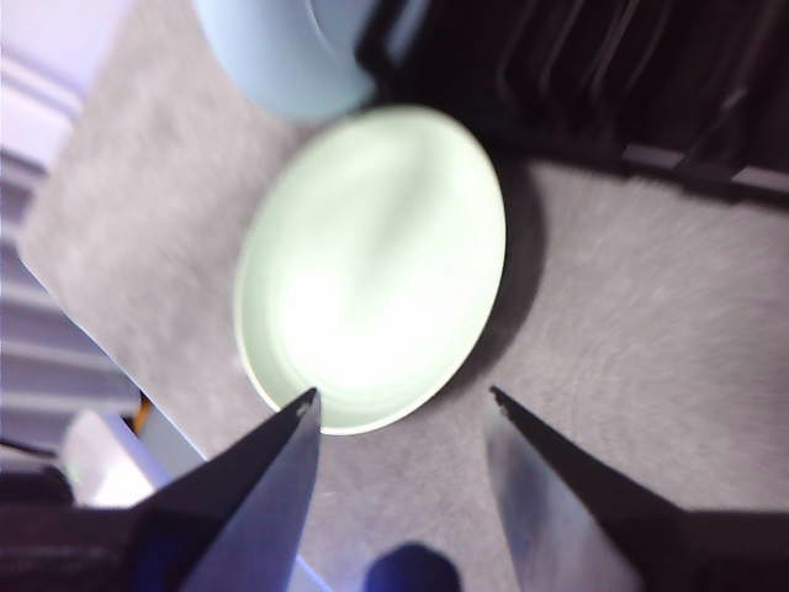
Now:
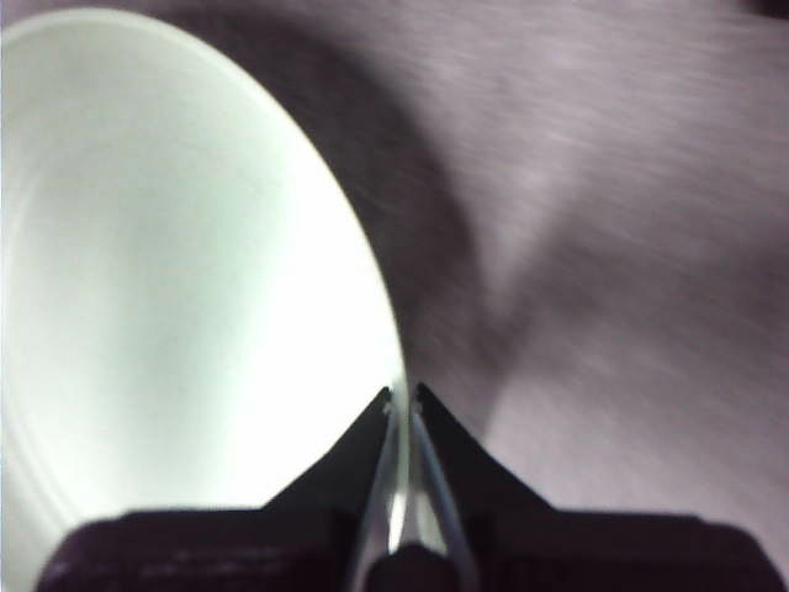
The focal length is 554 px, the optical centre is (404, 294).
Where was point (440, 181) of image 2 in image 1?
[538, 254]
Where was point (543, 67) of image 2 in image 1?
[593, 206]
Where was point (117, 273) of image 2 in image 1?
[362, 289]
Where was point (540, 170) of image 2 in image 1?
[588, 251]
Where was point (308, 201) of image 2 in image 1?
[472, 255]
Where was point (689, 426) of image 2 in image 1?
[652, 379]
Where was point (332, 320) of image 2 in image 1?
[473, 314]
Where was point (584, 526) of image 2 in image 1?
on the gripper
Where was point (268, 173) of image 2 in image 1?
[454, 242]
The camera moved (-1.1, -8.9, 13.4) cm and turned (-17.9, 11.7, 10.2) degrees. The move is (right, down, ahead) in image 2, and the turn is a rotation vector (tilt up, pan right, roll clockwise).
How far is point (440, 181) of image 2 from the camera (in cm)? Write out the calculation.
Same point in image 1: (538, 254)
Lens distortion: small
Corrected for the turn = (538, 254) rotated by (17.9, -11.7, -10.2) degrees = (402, 59)
Disparity in y = 59 - 181 = -122 px
Pixels from centre = 59 - 294 = -235 px
Depth = (focal length * move down - pixels from centre * move ahead) / disparity = (554 * (-8.9) - (-235) * 13.4) / (-122) = (-4930.6 - (-3149)) / (-122) = -1781.6 / (-122) = 14.6 cm
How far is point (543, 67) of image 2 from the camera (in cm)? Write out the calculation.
Same point in image 1: (593, 206)
Lens distortion: small
Corrected for the turn = (593, 206) rotated by (17.9, -11.7, -10.2) degrees = (452, -4)
Disparity in x = 452 - 543 = -91 px
Pixels from centre = 452 - 404 = 48 px
Depth = (focal length * move right - pixels from centre * move ahead) / disparity = (554 * (-1.1) - 48 * 13.4) / (-91) = (-609.4 - 643.2) / (-91) = -1252.6 / (-91) = 13.8 cm
